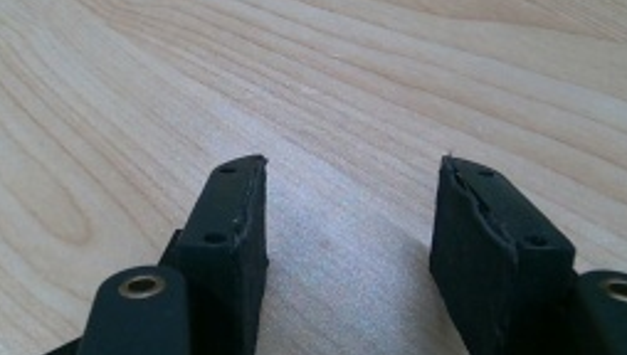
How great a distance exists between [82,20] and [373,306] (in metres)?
0.115

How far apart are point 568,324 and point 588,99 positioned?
88 mm

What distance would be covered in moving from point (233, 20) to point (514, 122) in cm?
8.1

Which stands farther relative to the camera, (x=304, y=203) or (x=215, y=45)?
(x=215, y=45)

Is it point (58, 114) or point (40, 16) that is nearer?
point (58, 114)

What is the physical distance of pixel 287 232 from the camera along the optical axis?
114 mm

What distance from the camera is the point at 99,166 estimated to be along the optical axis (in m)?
0.123

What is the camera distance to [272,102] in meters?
0.135

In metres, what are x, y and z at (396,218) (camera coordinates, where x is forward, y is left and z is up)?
(0.116, -0.018, -0.009)

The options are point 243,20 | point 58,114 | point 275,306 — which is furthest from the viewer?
point 243,20

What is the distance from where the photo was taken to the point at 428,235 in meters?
0.114

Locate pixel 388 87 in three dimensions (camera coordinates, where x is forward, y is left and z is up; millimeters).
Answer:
(139, -19, 23)

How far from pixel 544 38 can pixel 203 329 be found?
12.7 cm

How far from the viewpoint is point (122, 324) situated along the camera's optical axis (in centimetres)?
6.1

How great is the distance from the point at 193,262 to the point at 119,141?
2.68 inches

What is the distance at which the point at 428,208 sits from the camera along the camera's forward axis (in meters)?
0.118

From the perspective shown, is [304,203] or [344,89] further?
[344,89]

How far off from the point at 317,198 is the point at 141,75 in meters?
0.060

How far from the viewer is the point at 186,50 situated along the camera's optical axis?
14.6 cm

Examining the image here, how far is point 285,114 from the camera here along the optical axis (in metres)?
0.133

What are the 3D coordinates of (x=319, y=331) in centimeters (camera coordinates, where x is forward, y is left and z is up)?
(10.1, -0.1, -2.9)

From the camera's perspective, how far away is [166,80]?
0.457 ft

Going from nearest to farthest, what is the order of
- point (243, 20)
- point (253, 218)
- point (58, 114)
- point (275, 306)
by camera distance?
point (253, 218)
point (275, 306)
point (58, 114)
point (243, 20)
